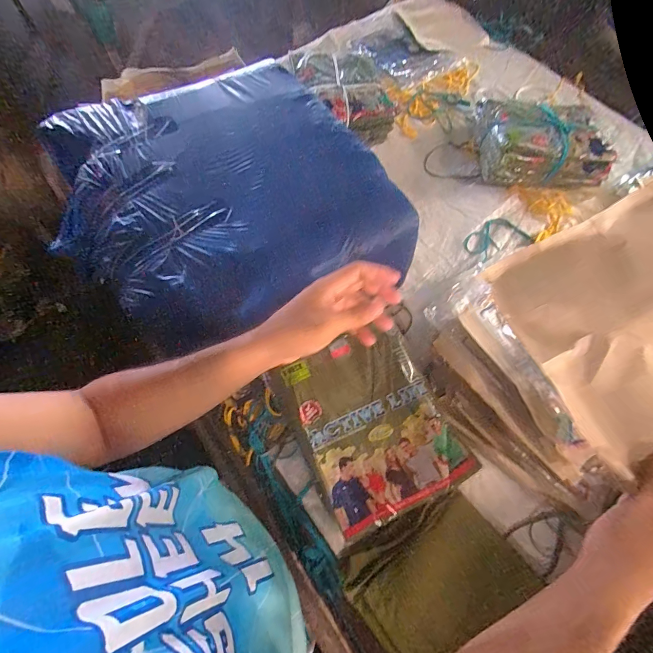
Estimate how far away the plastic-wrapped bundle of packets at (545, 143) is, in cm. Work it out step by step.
Edge pixels: (474, 145), (613, 148)
Actual size ≈ 31.5 cm
Apparent size = √((613 - 474)² + (148 - 145)²) = 139 px
Focal length ≈ 350 px
Depth = focal length × actual size / apparent size = 350 × 31.5 / 139 = 79.3 cm
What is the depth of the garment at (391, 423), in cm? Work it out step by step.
Edge pixels: (333, 343), (413, 507)
Actual size ≈ 26.6 cm
Apparent size = √((413 - 333)² + (507 - 343)²) = 182 px
Depth = focal length × actual size / apparent size = 350 × 26.6 / 182 = 51.2 cm
